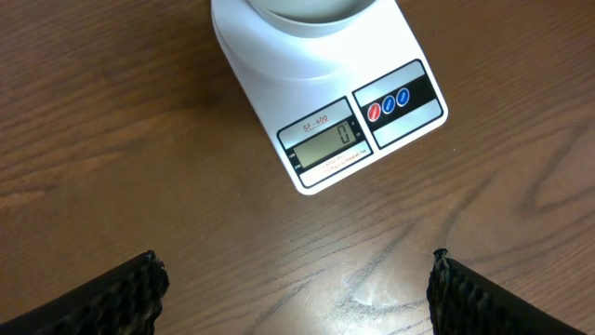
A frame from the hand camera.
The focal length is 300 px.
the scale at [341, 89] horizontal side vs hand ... Right
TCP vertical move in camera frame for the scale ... Up
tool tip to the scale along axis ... 18.8 cm
